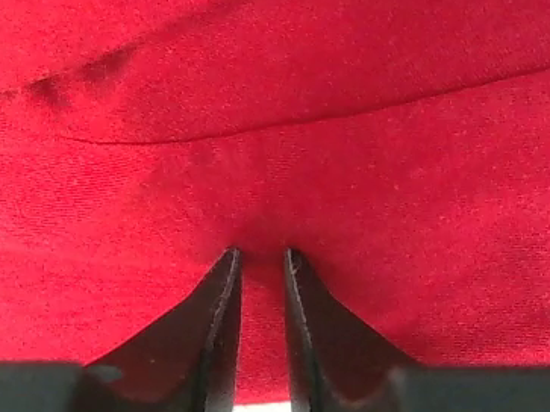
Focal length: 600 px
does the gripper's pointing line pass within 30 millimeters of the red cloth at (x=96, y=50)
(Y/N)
N
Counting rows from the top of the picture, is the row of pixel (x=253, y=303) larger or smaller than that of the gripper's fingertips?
Larger.
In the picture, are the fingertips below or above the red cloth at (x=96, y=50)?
Below.
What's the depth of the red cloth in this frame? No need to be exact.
Around 120 millimeters.
